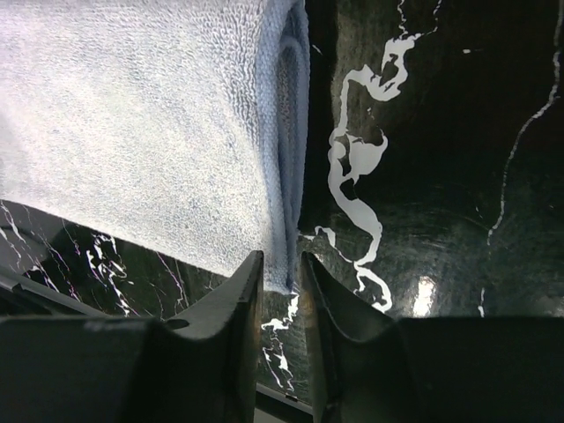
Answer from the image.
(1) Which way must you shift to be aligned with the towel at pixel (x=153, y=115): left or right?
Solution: left
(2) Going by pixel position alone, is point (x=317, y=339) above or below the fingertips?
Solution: Below.
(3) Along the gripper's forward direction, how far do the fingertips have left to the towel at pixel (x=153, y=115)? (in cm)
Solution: 4.6cm.
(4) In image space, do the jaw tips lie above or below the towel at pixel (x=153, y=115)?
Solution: Below.
